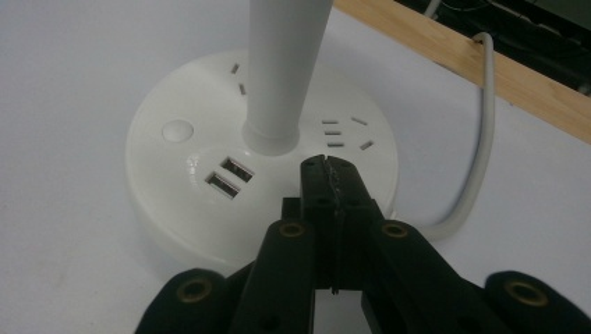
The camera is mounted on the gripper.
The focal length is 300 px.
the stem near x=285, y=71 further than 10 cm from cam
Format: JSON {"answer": false}
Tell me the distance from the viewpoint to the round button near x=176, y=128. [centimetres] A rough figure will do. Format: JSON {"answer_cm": 12}
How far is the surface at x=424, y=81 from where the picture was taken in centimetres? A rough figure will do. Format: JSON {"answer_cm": 21}
